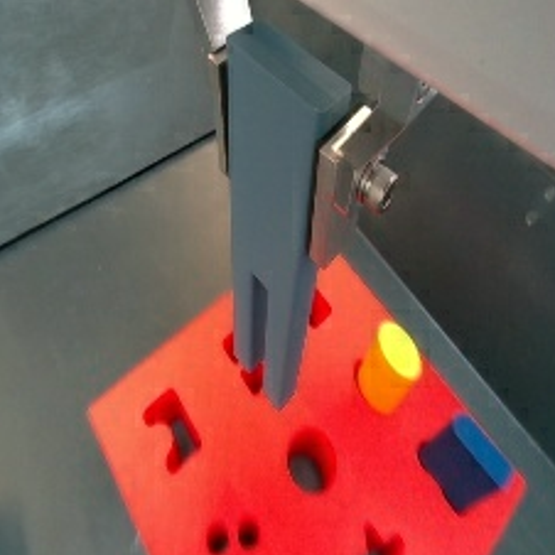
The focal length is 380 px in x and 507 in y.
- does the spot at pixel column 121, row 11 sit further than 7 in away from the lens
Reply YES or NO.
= YES
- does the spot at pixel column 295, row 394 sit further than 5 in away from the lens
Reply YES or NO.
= YES
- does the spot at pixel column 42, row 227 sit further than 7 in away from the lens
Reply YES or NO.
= YES
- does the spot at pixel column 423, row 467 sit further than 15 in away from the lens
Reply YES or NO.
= NO
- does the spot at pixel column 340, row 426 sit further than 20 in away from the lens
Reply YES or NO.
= NO
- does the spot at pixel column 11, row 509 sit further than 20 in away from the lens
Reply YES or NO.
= NO
